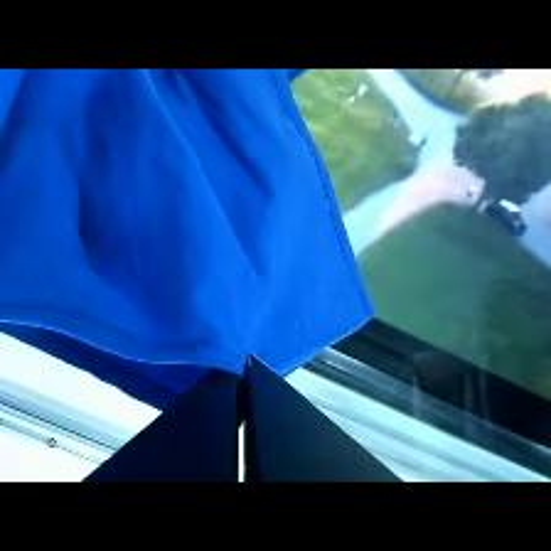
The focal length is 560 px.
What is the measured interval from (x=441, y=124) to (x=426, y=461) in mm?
246

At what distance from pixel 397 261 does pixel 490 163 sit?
0.08 m

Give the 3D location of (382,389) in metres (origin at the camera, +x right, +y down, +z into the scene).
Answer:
(0.105, 0.062, 0.414)

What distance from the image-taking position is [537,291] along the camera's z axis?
1.249 feet

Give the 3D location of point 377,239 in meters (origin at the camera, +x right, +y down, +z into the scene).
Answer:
(0.092, -0.044, 0.376)

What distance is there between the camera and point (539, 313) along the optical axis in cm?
38.6

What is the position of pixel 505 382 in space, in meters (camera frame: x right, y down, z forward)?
(0.191, 0.055, 0.407)

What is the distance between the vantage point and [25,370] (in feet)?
1.40

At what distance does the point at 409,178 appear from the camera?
0.36 meters

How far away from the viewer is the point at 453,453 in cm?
42.8

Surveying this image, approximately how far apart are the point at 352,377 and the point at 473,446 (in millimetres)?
108

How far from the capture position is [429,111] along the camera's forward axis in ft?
1.13

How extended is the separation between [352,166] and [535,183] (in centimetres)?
11.3

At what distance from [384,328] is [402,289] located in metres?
0.03

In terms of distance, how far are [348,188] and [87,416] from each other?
259 millimetres

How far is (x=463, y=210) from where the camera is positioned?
0.37 meters

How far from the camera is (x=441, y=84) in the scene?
338 mm

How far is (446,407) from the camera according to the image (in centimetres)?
41.6
